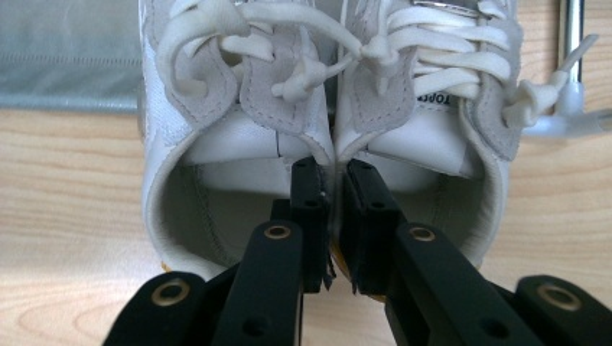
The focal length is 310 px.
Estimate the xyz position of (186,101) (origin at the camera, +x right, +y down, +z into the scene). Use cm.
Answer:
(-3.3, -2.0, 8.7)

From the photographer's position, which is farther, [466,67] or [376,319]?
[376,319]

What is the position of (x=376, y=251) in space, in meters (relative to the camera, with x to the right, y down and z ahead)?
(0.017, 0.019, 0.077)

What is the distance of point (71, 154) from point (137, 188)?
41mm

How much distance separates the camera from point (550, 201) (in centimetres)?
17.0

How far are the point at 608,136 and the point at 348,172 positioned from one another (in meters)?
0.17

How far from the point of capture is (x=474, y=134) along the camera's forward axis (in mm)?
93

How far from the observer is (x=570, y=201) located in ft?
0.56

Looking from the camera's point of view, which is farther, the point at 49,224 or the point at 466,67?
the point at 49,224

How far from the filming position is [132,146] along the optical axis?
0.17 m

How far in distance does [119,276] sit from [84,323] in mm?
32

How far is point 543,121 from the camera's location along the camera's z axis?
0.16 meters

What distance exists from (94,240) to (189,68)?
5.22 inches

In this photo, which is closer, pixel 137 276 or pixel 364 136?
pixel 364 136

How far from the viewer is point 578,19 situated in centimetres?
16.7

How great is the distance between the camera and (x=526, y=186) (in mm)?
170

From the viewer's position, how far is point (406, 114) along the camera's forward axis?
0.287 feet
